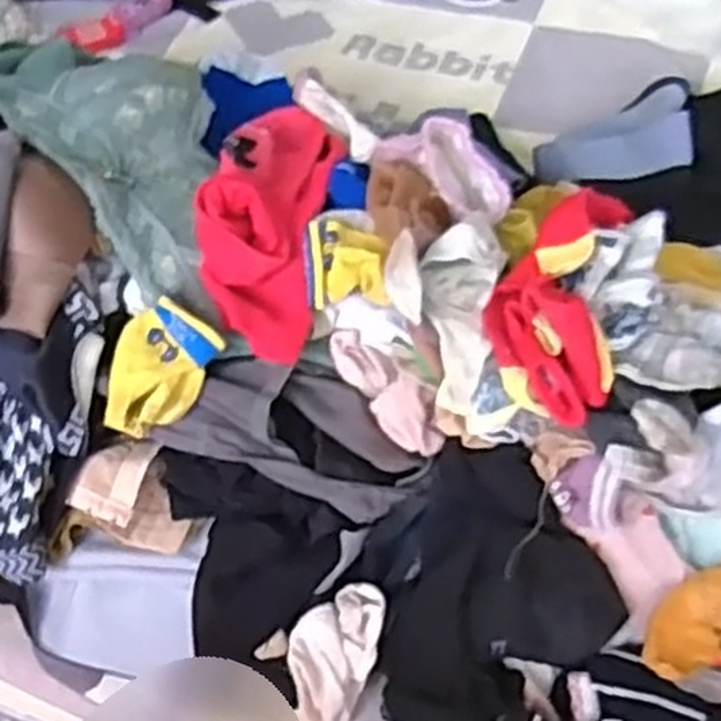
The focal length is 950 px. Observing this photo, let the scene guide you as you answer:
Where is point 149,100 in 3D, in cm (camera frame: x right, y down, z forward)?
(-15.1, -18.4, 67.5)

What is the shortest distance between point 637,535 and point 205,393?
0.951 ft

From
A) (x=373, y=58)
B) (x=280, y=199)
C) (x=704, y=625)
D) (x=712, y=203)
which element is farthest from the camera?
(x=373, y=58)

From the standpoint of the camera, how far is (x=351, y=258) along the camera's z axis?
0.641 m

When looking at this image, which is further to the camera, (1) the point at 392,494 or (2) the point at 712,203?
(2) the point at 712,203

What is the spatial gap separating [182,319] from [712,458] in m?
0.349

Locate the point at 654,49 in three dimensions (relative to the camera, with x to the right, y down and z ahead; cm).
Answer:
(30.4, -32.5, 107.2)

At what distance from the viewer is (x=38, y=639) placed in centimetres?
64.0

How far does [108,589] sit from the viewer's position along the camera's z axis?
0.647m

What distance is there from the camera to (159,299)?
62.7 centimetres

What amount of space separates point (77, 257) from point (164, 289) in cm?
6.3

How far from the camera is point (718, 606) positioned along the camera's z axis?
0.595m

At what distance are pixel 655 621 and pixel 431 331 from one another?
0.223 m

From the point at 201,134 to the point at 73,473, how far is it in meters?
0.270

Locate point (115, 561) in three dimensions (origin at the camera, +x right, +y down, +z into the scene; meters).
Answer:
(-0.173, 0.141, 0.648)

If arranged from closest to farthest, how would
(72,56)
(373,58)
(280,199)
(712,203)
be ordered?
(280,199) → (72,56) → (712,203) → (373,58)

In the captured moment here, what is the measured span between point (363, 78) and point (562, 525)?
0.596 m

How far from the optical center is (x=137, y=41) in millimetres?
1098

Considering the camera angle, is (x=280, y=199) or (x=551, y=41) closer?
(x=280, y=199)

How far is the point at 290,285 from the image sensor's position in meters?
0.647

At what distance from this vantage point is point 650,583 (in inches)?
24.12

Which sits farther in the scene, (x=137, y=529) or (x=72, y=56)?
(x=72, y=56)

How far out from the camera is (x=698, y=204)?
0.891 metres
